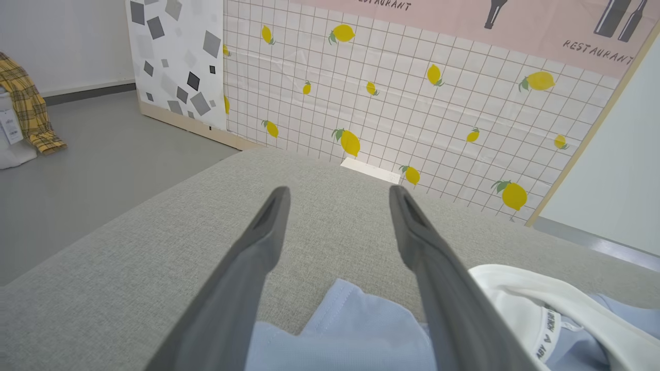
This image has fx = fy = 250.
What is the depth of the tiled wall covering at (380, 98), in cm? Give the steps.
Real size ≈ 123.8 cm
Endpoints: (225, 55), (574, 152)
Apparent size = √((574 − 225)² + (152 − 55)²) = 362 px
Distance from the camera = focal length × real size / apparent size = 250 × 123.8 / 362 = 85.5 cm
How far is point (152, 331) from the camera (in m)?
0.180
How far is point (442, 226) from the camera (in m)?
0.342
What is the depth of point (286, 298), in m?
0.216
